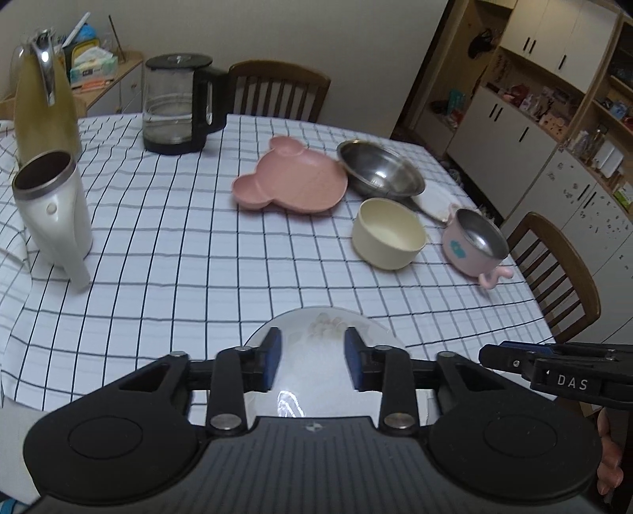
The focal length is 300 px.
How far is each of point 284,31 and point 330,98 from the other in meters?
0.416

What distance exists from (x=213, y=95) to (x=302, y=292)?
35.7 centimetres

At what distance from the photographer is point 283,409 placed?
0.900ft

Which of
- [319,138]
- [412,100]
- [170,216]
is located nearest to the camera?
[170,216]

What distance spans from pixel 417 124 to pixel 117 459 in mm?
3643

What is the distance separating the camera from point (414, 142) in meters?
2.935

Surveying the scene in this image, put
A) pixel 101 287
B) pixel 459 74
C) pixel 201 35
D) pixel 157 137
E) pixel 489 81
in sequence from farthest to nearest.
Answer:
pixel 459 74
pixel 489 81
pixel 201 35
pixel 157 137
pixel 101 287

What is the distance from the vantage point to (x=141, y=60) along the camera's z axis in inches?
34.29

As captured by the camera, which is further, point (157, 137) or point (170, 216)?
point (157, 137)

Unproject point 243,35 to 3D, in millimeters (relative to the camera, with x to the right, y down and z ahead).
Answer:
(-299, -962, 945)

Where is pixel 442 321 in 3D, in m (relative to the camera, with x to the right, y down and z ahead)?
(0.192, 0.086, 0.410)

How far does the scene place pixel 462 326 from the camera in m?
0.413

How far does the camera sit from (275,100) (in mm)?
1233

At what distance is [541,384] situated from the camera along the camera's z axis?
0.135m

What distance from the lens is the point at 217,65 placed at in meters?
1.024

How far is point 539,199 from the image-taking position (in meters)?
1.702

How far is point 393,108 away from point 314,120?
44.8 cm

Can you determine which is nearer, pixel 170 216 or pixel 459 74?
pixel 170 216

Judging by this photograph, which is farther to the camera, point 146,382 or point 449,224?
point 449,224

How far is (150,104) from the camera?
41.9 centimetres

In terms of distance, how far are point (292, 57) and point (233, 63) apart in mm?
263

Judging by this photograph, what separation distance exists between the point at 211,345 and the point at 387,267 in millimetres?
269

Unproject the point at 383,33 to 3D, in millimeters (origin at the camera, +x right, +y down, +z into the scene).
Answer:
(319, -1070, 1038)
